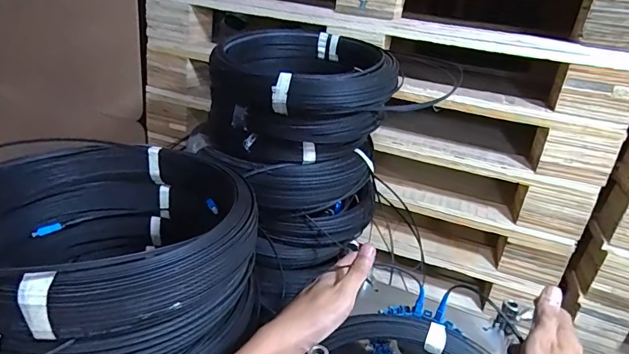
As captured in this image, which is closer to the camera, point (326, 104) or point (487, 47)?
point (326, 104)

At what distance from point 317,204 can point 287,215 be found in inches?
1.93

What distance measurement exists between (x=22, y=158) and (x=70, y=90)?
2.136 ft

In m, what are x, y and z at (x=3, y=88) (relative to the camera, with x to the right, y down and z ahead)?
(-0.709, -0.202, 0.968)

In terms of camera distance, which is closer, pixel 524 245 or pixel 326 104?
pixel 326 104

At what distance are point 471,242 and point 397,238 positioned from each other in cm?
18.7

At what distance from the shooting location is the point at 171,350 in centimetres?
38.9

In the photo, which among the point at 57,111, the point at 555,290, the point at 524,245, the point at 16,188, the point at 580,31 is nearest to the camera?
the point at 555,290

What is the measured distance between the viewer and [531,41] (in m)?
0.76

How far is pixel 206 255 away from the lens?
0.42 metres

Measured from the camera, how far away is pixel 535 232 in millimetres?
868

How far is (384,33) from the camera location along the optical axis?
32.90 inches

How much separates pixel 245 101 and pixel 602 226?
29.36 inches

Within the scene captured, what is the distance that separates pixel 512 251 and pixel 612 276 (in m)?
0.18

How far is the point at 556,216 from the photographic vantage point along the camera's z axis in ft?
2.76

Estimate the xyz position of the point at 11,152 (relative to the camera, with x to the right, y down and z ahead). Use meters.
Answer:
(-0.344, -0.027, 0.482)

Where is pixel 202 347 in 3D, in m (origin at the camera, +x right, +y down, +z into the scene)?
(-0.108, 0.165, 0.410)

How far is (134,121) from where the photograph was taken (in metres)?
1.19

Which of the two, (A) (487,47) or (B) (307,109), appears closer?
(B) (307,109)

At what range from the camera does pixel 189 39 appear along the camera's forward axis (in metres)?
1.00

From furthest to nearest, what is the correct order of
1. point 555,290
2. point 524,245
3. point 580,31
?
point 524,245 → point 580,31 → point 555,290

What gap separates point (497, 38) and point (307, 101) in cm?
40.5

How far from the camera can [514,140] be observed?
1.08 metres
